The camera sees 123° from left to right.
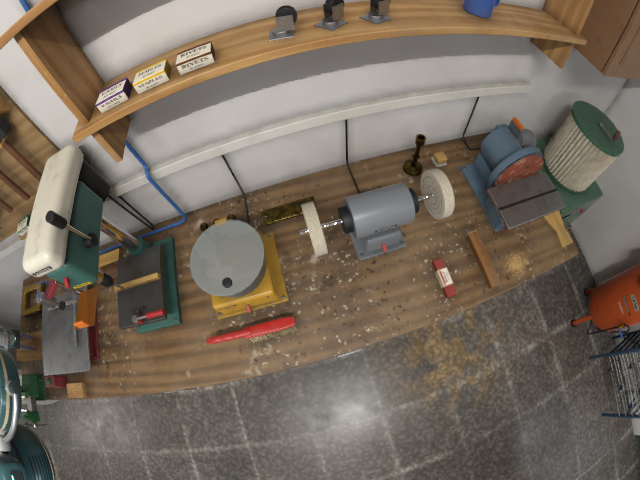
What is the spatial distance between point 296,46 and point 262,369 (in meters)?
0.85

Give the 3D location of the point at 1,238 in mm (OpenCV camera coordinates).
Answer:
(-1358, -6, 741)

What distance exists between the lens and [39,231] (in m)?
0.46

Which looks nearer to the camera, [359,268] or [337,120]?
[337,120]

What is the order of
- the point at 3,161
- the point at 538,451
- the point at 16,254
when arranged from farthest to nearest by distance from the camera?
the point at 538,451 → the point at 16,254 → the point at 3,161

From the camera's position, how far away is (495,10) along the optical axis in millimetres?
525

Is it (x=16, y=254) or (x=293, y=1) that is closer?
(x=293, y=1)

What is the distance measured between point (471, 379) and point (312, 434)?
3.268 ft

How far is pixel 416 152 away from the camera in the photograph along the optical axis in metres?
0.99

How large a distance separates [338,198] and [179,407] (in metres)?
1.65

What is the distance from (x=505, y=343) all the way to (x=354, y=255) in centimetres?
135.1

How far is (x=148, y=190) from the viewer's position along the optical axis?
3.012 feet

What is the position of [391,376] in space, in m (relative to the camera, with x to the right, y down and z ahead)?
(0.413, 0.789, 1.562)

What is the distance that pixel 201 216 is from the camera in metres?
1.09

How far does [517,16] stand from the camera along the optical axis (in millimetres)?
517

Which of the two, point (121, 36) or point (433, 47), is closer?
point (121, 36)

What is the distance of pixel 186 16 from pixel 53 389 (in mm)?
1504

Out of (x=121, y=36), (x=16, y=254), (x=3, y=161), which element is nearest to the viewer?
(x=121, y=36)

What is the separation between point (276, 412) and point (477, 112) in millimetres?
1843

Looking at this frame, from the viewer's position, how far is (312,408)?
1.53 metres

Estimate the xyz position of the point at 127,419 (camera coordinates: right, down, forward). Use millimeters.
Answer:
(-1359, 1267, 1519)

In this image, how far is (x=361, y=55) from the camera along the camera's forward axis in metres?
0.69

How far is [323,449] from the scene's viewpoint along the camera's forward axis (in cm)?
141.8
